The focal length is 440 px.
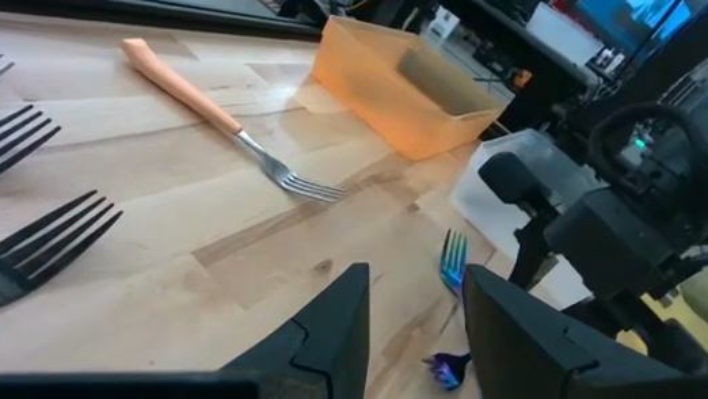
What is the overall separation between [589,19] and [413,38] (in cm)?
43.4

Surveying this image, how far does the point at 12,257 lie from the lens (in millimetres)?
186

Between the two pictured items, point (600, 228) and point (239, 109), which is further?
point (239, 109)

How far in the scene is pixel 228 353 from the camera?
0.671ft

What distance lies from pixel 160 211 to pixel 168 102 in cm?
11.6

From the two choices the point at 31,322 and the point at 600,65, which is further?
the point at 600,65

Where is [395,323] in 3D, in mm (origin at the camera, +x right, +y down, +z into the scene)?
(26, 78, 274)

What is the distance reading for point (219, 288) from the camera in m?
0.229

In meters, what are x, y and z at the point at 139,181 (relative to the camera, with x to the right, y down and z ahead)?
(-0.123, -0.010, 0.258)

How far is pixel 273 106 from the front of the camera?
1.344ft

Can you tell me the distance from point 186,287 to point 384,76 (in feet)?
1.042

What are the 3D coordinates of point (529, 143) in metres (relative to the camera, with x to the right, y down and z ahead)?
(0.251, -0.080, 0.613)

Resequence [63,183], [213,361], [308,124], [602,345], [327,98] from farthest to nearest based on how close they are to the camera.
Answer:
[327,98], [308,124], [63,183], [213,361], [602,345]

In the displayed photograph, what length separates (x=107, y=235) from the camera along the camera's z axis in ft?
0.724

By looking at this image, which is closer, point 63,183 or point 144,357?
point 144,357

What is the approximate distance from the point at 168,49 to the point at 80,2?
0.068 metres

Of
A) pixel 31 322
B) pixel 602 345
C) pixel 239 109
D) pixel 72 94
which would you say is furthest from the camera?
pixel 239 109

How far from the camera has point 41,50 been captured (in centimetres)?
30.0

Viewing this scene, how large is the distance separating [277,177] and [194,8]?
0.754 feet

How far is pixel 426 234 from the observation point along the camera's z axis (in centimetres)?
37.7

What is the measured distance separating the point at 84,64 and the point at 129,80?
28 mm

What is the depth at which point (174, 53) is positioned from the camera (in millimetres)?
389

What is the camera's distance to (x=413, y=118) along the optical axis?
45.8 cm
